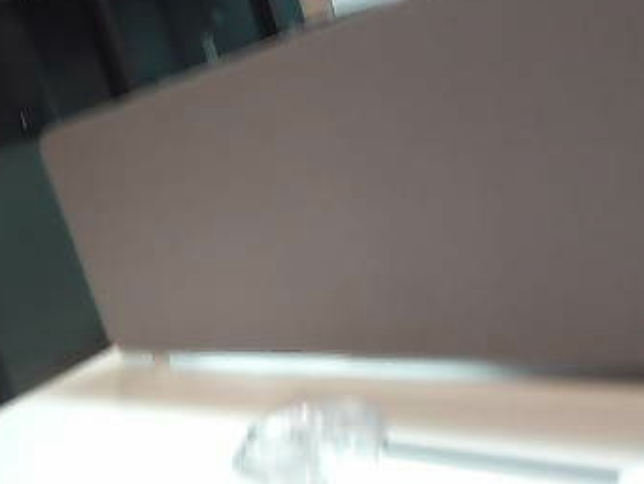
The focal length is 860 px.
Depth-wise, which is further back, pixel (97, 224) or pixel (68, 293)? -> pixel (68, 293)
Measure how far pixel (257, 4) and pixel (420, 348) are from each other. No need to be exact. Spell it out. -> one hundred fifty-four inches
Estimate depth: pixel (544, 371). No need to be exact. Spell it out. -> thirty-one inches
